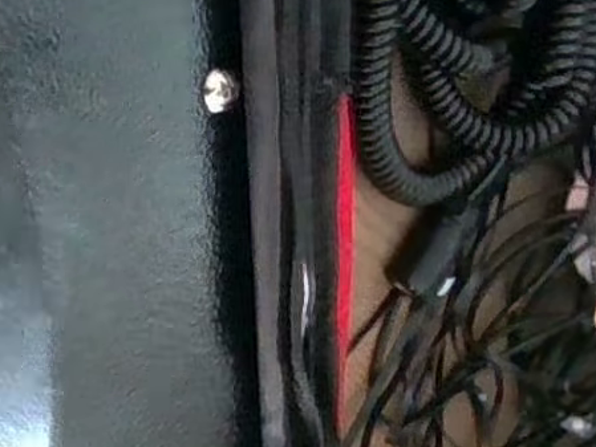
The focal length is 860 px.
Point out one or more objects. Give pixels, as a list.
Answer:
- case [126, 242]

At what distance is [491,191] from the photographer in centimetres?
48.3

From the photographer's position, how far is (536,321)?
621mm

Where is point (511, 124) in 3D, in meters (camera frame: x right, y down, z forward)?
(0.107, -0.050, 0.459)

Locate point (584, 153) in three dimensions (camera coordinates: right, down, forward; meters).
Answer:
(0.178, -0.044, 0.572)

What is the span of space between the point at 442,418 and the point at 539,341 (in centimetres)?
10.0

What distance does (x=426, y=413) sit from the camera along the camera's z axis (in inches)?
21.85

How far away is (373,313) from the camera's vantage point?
18.34 inches

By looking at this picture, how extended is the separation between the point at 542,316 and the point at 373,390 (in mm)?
180

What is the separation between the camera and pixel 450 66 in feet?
1.40

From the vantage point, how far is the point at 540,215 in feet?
1.91

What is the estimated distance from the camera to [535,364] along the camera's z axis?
0.63 metres

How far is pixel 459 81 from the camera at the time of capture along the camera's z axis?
44.2cm
